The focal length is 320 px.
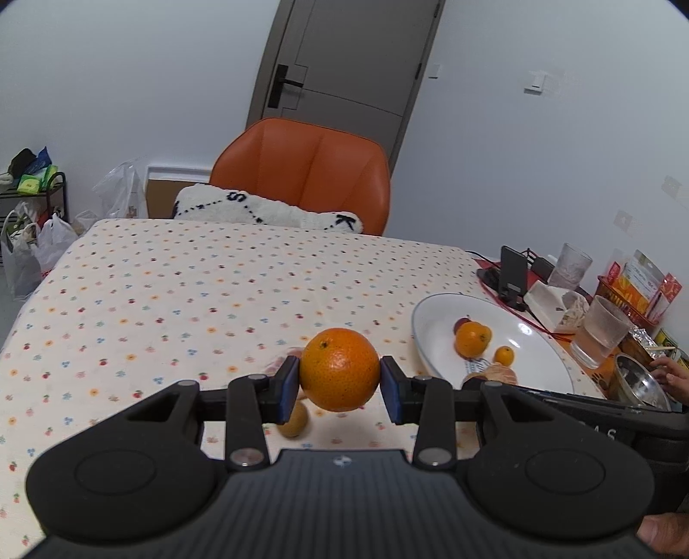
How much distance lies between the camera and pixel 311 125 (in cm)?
83.5

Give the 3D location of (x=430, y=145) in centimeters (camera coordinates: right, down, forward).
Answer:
(46.6, -74.2, 151.5)

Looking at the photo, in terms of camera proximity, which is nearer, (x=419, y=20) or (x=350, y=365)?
(x=350, y=365)

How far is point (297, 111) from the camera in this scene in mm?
1489

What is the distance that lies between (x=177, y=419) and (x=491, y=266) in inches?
27.27

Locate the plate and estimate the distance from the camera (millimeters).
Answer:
(435,344), 339 millimeters

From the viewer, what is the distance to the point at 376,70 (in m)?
1.470

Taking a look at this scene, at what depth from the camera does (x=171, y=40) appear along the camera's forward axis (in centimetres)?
104.1

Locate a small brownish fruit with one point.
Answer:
(295,424)

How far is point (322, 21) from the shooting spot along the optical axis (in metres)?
1.225

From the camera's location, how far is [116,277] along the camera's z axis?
299mm

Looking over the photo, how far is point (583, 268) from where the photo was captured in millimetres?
534

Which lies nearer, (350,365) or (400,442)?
(350,365)

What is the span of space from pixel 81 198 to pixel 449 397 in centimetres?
196.9

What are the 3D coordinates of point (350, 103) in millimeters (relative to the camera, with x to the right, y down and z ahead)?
(49, -1004, 1548)

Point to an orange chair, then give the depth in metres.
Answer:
(302, 172), 0.832 metres

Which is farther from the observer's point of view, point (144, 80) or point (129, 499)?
point (144, 80)

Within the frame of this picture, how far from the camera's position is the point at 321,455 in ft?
0.198

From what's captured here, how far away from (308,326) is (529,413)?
26.4 centimetres

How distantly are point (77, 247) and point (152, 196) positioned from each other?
1.307 meters
